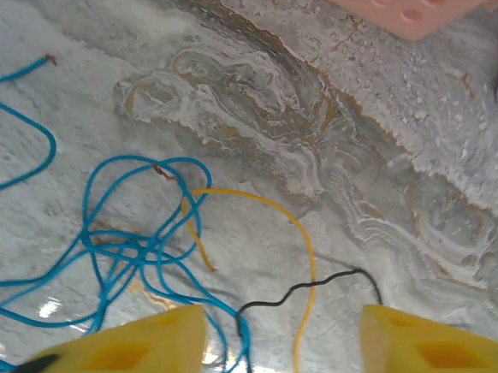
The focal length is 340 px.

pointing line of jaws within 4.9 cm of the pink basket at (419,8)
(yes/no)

No

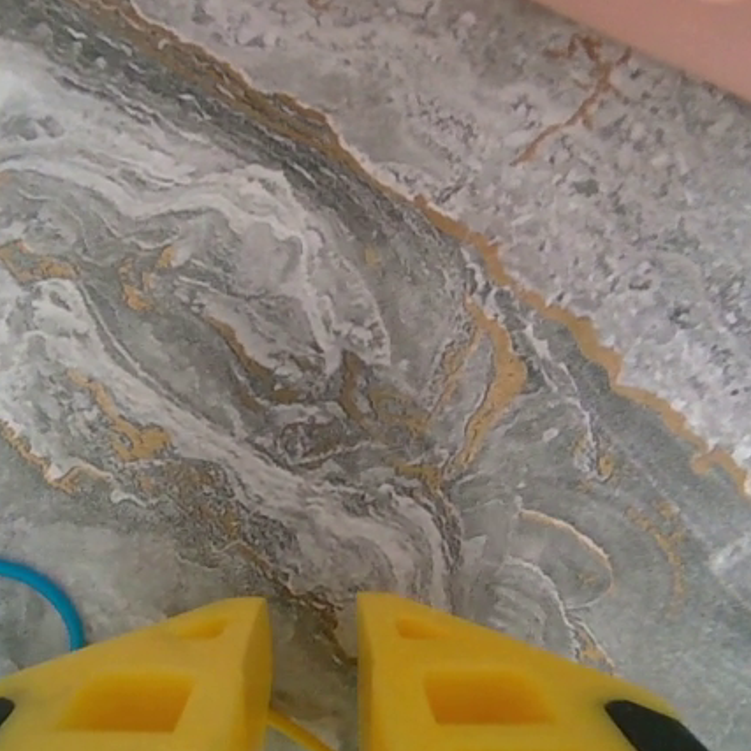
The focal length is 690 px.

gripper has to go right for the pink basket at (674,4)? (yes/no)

Yes

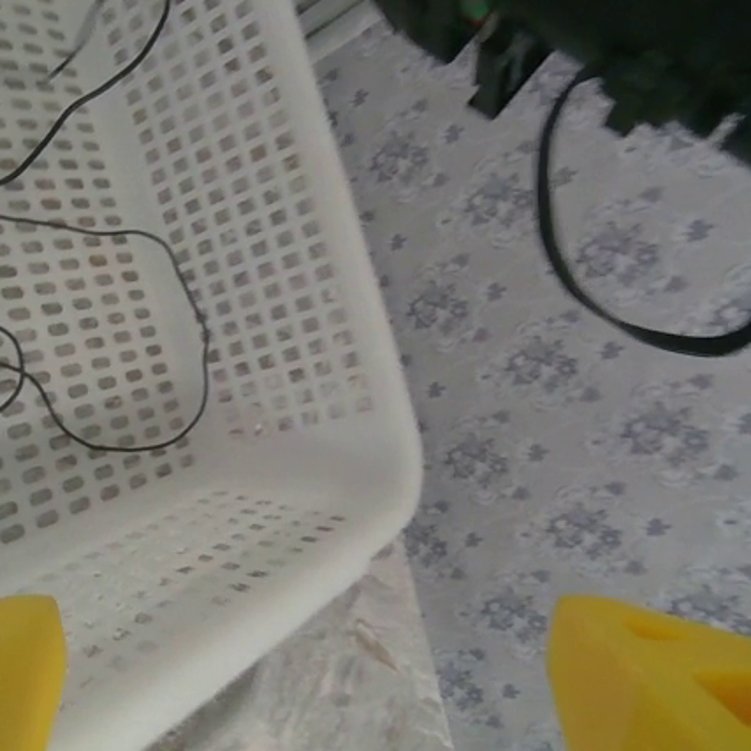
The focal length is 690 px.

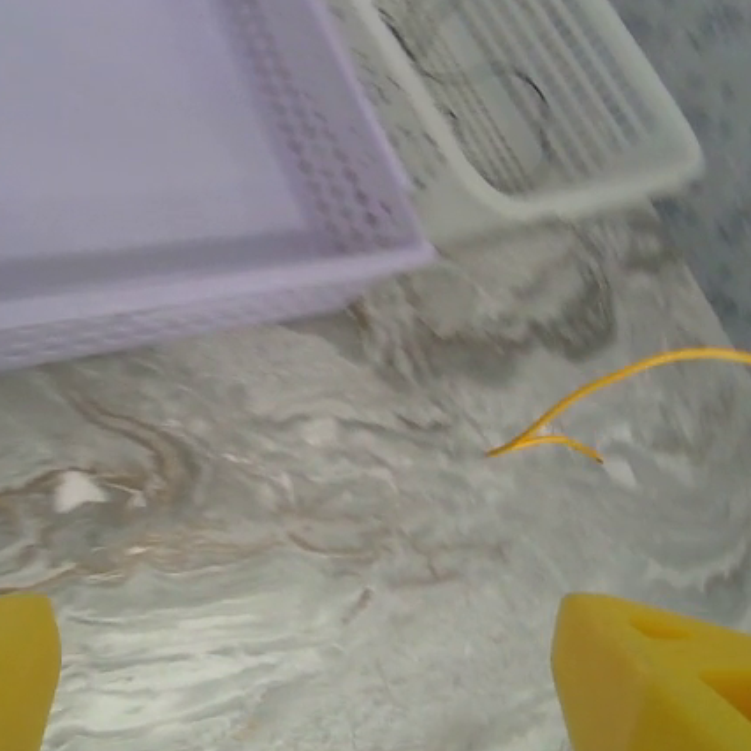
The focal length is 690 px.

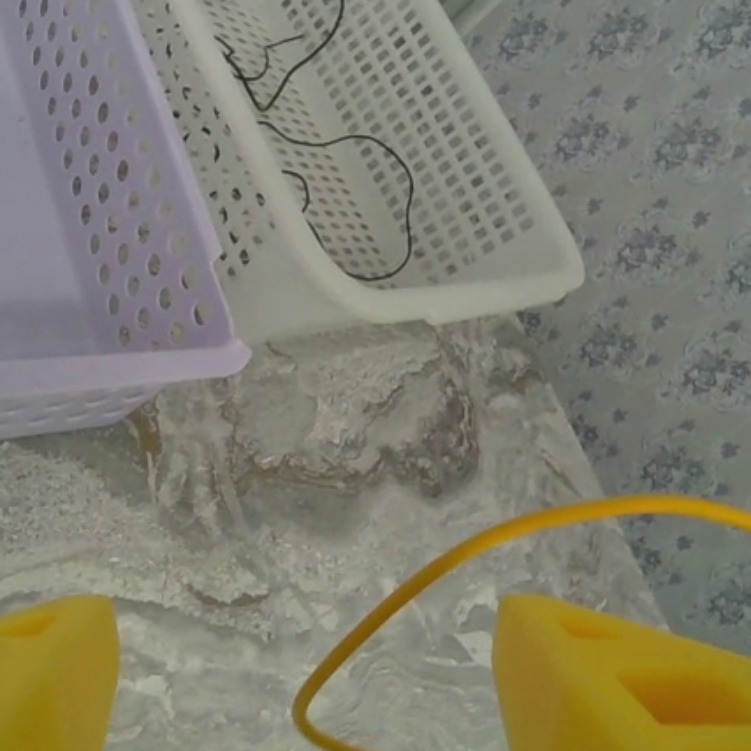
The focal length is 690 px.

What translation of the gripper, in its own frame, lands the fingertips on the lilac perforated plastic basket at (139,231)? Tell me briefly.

Roughly 6.4 cm left, 0.6 cm up and 19.8 cm forward.

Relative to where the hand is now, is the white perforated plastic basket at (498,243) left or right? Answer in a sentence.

The answer is right.

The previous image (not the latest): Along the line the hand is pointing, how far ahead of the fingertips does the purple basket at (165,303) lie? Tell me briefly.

Approx. 18.5 cm.

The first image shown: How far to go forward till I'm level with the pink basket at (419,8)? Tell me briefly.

8.8 cm from the fingertips.

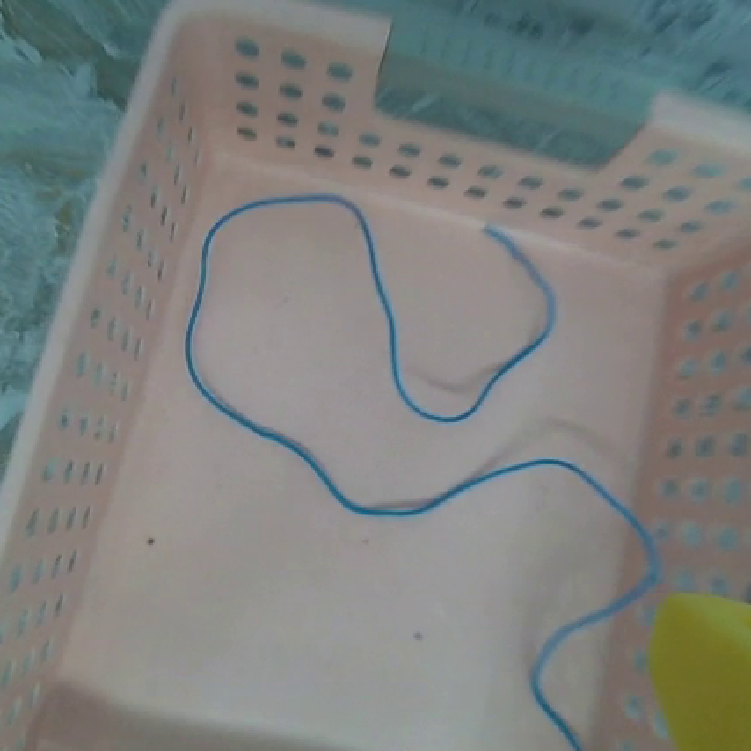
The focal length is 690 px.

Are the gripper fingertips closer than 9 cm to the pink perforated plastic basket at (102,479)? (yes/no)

No

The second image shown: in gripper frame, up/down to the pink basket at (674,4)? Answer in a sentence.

Offset is 7.6 cm up.

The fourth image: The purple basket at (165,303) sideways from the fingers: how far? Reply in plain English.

5.4 cm left to line up with the purple basket at (165,303).

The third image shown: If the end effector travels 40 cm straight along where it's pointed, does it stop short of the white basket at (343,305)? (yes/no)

No

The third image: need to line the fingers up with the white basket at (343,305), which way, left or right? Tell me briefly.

Right, no doubt.

